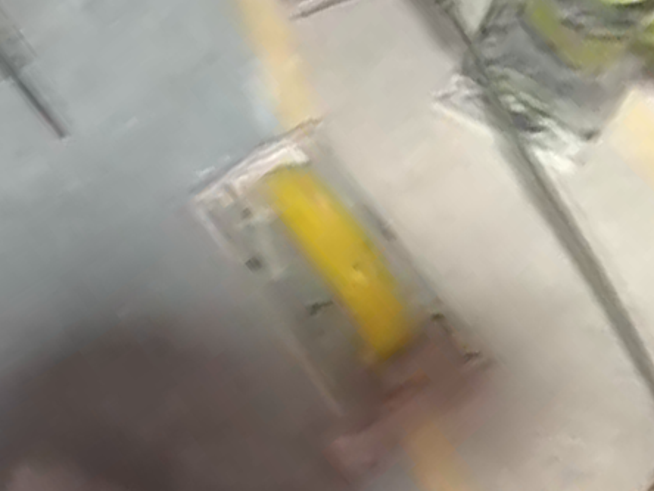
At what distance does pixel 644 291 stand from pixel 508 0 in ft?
0.610

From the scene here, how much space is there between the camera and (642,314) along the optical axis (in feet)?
1.908

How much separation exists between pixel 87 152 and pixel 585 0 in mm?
319

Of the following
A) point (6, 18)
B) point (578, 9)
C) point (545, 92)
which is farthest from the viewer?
point (6, 18)

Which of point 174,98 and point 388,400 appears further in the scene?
point 174,98

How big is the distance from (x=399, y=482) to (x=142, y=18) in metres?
0.353

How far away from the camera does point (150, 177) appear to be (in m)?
0.638

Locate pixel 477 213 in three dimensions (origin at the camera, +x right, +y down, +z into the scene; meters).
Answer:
(0.091, -0.020, 0.618)

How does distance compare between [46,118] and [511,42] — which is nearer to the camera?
[511,42]

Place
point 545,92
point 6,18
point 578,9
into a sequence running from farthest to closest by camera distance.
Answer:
point 6,18 > point 545,92 > point 578,9

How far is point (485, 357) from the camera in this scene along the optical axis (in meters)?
0.581

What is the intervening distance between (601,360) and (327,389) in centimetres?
15.4

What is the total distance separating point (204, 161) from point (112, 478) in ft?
0.656

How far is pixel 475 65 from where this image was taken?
0.623 m

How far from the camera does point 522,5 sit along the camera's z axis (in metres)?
0.589

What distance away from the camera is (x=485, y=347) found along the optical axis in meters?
0.582

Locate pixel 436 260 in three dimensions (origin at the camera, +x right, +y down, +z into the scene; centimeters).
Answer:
(6.6, 0.9, 61.2)

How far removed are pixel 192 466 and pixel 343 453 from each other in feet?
0.268

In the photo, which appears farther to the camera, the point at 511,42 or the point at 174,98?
the point at 174,98

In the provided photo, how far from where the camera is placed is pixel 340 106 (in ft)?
2.143

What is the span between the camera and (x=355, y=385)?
56.6 centimetres

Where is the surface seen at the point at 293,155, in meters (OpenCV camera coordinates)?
(-0.020, -0.055, 0.630)

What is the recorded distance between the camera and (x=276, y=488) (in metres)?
0.550
